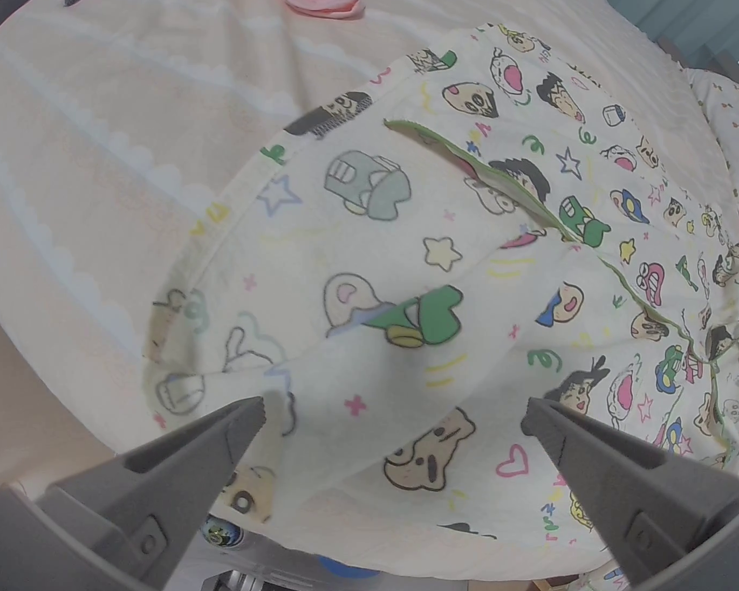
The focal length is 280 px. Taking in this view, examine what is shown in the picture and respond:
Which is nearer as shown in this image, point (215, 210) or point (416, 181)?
point (215, 210)

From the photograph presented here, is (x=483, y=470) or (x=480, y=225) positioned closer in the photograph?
(x=483, y=470)

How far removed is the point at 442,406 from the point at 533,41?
0.371m

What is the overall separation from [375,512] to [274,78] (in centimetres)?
26.4

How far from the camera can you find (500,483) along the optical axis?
13.0cm

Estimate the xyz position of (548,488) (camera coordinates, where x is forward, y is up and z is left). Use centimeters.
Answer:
(13.3, -12.2, -10.6)

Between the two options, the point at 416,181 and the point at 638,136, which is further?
the point at 638,136

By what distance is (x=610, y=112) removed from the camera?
19.3 centimetres

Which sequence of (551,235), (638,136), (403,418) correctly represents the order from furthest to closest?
(638,136) > (551,235) > (403,418)

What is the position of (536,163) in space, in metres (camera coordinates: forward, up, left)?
(0.168, 0.095, -0.122)

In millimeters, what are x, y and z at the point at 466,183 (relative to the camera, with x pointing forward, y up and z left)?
(161, 70, -61)

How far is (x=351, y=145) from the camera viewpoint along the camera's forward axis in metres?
0.147

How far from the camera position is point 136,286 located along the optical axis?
12.2cm

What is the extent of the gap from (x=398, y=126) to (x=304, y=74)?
0.081 meters

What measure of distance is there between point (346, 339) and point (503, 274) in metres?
0.083

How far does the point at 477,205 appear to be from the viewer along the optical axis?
0.158 metres

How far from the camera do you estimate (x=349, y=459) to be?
0.117 metres

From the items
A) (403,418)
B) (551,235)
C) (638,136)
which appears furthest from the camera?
(638,136)

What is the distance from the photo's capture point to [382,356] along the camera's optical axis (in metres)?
0.121

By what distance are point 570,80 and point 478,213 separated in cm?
22.5

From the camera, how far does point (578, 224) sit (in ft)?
0.548

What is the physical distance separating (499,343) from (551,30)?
0.436 meters

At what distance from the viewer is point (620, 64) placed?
0.271 m
